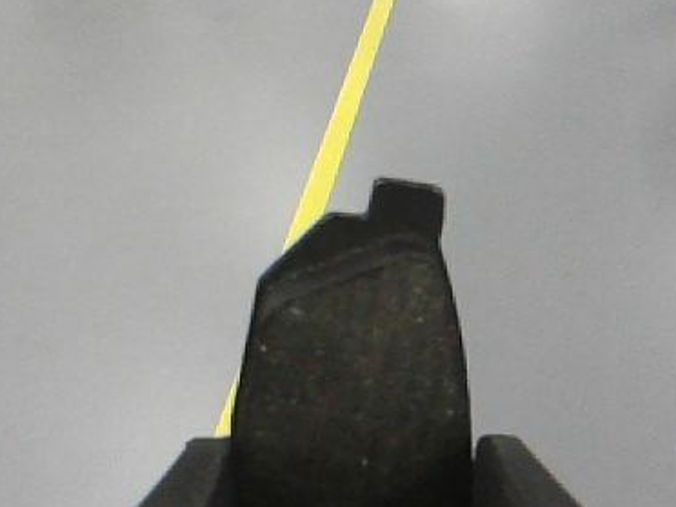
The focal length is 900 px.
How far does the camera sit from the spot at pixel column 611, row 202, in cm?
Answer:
179.0 cm
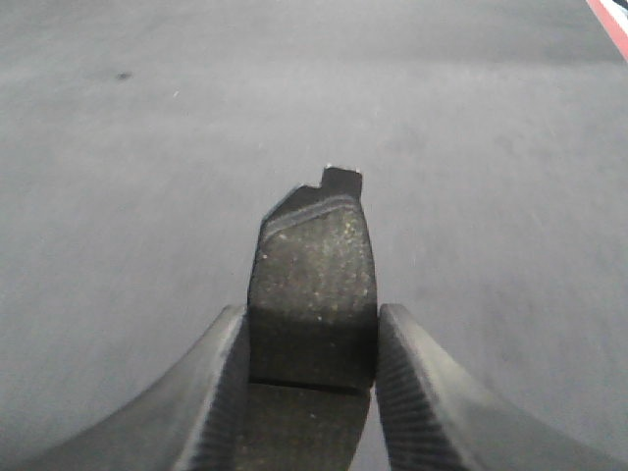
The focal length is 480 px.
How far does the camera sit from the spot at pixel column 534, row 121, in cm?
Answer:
57.5 cm
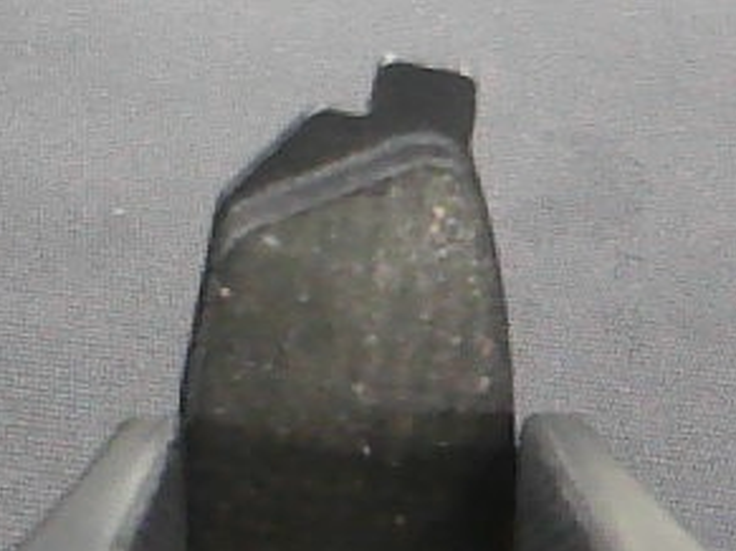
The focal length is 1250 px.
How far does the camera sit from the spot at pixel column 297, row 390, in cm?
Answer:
12.8 cm
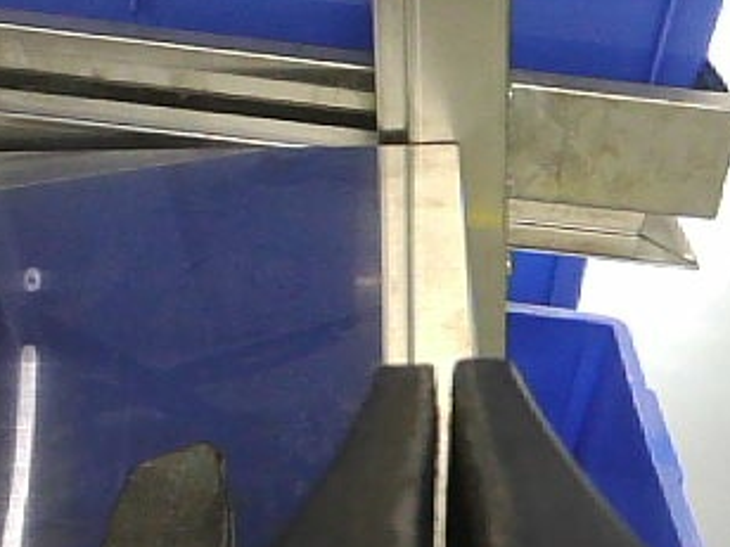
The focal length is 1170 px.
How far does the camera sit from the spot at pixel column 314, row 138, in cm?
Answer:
58.9 cm
